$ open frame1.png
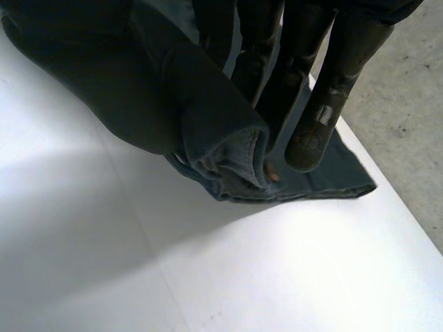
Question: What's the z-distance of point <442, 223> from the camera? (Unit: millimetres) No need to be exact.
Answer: 515

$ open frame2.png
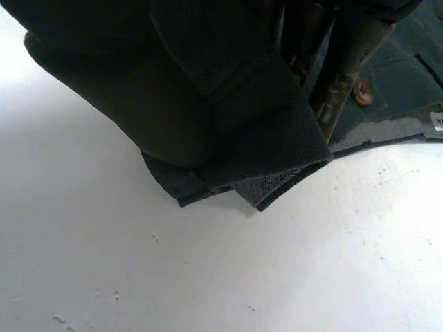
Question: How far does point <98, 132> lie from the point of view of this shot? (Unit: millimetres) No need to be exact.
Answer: 126

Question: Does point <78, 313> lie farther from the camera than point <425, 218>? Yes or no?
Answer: no

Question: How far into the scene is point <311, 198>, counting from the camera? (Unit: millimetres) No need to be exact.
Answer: 153

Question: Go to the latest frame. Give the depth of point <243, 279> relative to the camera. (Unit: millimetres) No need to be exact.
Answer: 129

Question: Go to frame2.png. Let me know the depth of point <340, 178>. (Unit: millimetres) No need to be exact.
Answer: 163

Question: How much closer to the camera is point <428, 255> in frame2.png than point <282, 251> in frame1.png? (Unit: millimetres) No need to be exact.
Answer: 61

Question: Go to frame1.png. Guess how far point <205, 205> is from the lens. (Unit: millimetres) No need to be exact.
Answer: 206

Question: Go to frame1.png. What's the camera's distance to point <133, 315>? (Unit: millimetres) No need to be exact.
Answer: 142

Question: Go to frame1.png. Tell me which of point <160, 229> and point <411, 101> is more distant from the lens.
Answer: point <411, 101>

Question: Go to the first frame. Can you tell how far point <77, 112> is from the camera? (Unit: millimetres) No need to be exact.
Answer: 180

